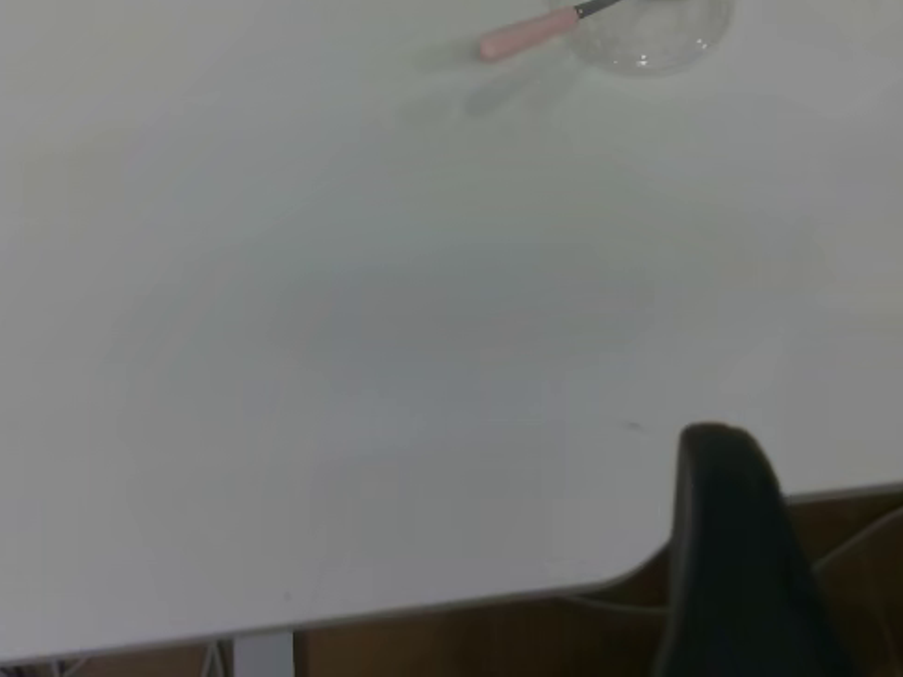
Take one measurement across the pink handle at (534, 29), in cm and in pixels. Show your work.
Actual size ~ 5.3 cm
Edge pixels: (479, 52), (577, 13)
Size in the image = sqrt((577 - 479)**2 + (52 - 13)**2) = 105 px
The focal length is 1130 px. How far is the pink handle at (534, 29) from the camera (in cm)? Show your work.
Distance from the camera = focal length * actual size / size in the image = 1130 * 5.3 / 105 = 57.0 cm
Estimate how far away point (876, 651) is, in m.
1.287
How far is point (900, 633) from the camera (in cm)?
129.4
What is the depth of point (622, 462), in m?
0.470
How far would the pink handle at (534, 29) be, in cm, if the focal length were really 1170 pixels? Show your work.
Distance from the camera = focal length * actual size / size in the image = 1170 * 5.3 / 105 = 59.1 cm
